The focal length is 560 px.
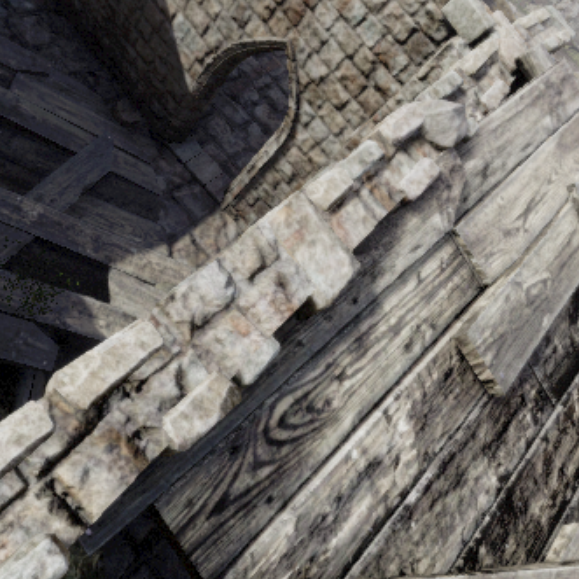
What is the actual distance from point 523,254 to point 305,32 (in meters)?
5.43

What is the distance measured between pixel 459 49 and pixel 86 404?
6.60 meters

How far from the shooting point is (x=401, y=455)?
4.75 metres

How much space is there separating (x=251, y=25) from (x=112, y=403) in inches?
323

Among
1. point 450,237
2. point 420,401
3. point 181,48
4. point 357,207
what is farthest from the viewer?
point 181,48

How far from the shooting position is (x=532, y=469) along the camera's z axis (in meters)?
5.47

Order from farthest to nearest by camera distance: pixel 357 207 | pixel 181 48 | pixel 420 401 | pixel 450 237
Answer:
pixel 181 48 → pixel 450 237 → pixel 420 401 → pixel 357 207

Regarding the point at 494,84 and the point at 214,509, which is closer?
the point at 214,509

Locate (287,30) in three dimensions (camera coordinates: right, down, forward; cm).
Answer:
(-3, -444, 900)

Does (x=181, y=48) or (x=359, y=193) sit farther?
(x=181, y=48)

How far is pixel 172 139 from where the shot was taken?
1205 centimetres

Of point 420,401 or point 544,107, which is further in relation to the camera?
point 544,107

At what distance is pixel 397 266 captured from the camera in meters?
4.93

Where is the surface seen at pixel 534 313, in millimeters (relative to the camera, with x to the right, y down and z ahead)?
(2392, 201, 5533)

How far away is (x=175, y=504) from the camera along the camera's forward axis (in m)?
3.82

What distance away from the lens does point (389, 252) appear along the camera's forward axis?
16.1 ft

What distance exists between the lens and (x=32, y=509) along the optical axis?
2.68 m

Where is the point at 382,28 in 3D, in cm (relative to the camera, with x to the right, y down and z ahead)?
(142, -400, 803)

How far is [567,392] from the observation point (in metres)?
5.89

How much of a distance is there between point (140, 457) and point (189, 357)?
0.58 metres

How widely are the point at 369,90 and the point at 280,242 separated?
5.78 meters

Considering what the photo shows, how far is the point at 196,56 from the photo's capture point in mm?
10331

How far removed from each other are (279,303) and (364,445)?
152 cm
